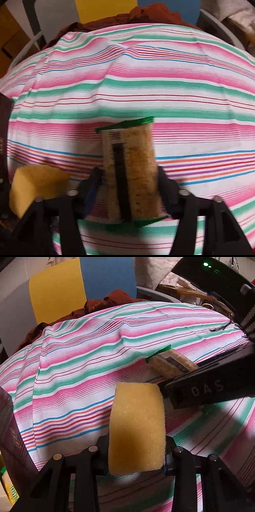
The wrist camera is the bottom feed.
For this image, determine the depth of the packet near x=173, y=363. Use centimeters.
15.2 cm
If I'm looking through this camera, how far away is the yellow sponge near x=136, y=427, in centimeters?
6.8 cm
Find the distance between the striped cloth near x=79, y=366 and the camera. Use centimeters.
18.4 cm
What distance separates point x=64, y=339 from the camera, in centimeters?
24.0 cm
